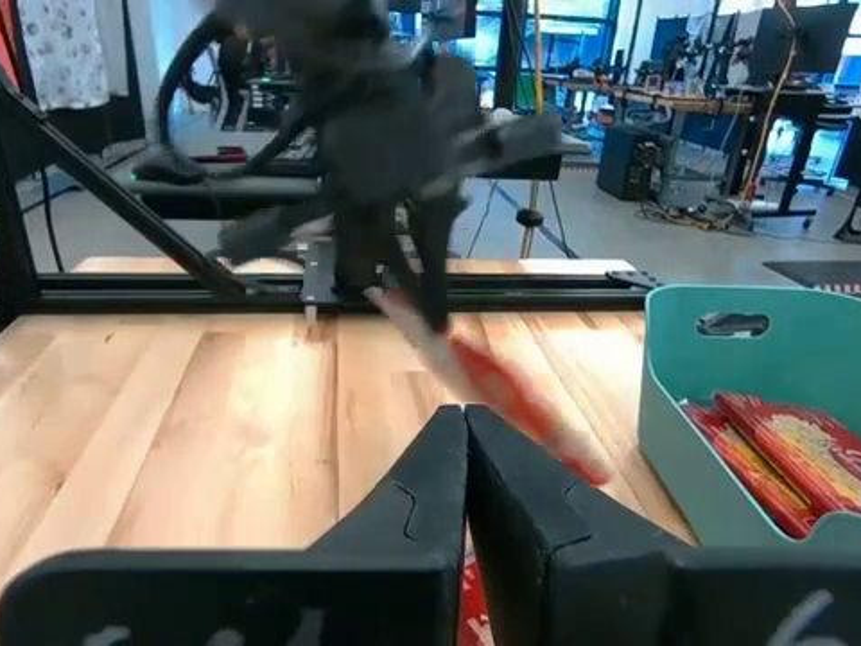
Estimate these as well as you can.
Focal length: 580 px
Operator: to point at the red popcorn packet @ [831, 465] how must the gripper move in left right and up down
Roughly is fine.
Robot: right by 0.26 m and down by 0.16 m
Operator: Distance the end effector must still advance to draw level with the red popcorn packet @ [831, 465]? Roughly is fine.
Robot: roughly 0.22 m
